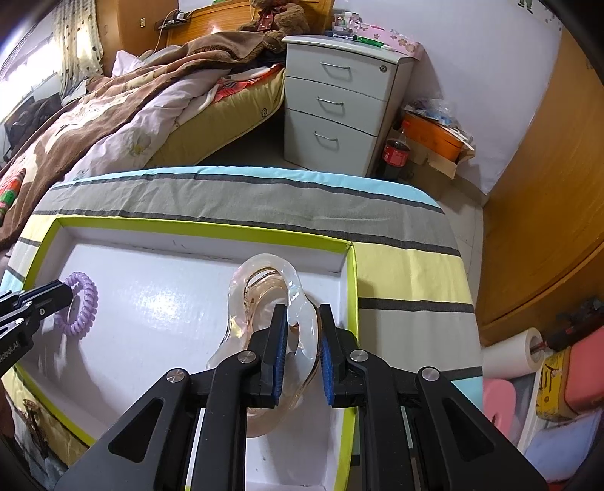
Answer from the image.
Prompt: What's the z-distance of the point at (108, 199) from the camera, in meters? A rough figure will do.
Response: 0.18 m

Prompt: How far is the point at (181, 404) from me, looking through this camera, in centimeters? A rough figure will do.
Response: 5 cm

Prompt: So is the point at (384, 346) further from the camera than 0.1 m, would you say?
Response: yes

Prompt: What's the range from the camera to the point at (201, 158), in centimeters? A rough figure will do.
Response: 63 cm

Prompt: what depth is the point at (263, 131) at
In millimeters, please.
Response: 1041 mm

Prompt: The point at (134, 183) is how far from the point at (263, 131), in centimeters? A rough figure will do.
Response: 100 cm

